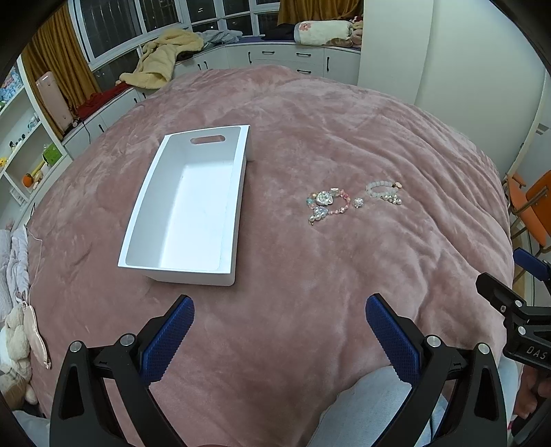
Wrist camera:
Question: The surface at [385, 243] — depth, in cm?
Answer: Its depth is about 32.9 centimeters.

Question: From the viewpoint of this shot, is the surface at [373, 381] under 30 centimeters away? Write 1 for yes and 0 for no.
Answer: 1

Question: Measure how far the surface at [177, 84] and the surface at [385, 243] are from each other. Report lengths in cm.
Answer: The distance is about 124.1 centimeters.

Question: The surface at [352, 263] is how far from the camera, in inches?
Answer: Looks like 12.7 inches.

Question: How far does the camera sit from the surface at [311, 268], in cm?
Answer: The surface at [311, 268] sits about 32.9 centimeters away.

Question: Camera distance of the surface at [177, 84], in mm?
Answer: I'd estimate 840 millimeters.

